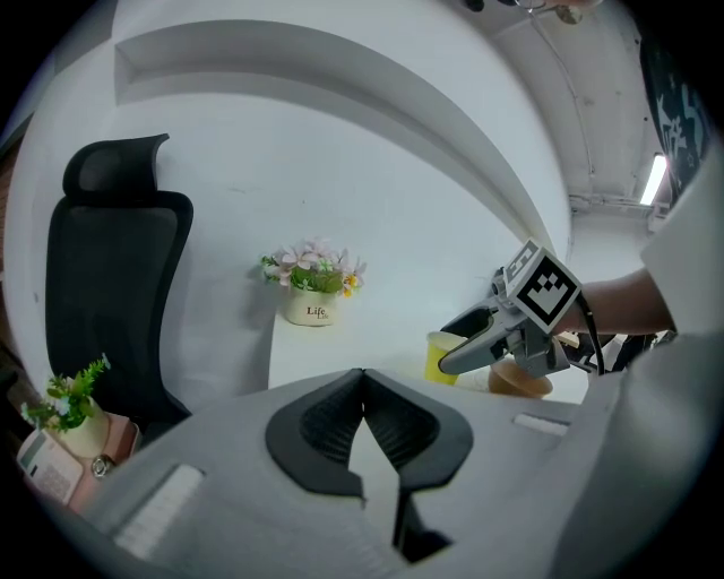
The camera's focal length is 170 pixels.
Q: I want to know how far the point at x=496, y=167 is from the point at x=274, y=311. Give it in cm. Number only.
A: 106.2
Q: Which of the point at x=266, y=363 and the point at x=301, y=150 is at the greater distance from the camera?
A: point at x=266, y=363
Q: how far away is the point at x=342, y=184 from the camera in this shot
Give it in cm. Number only.
A: 42.9
Q: What depth does the camera see the point at x=257, y=300 at (cm)? Number only.
A: 40.8
Q: The point at x=347, y=216 vs the point at x=496, y=167: is the first one nearer the camera? Return a boolean.
A: true
Q: How much distance separates the camera from the point at x=274, y=311 (cm)? Number only.
A: 43.2
Q: What is the Euclidean distance between the point at x=301, y=150 and the point at x=257, y=300 (cm)? Number only.
A: 41.1
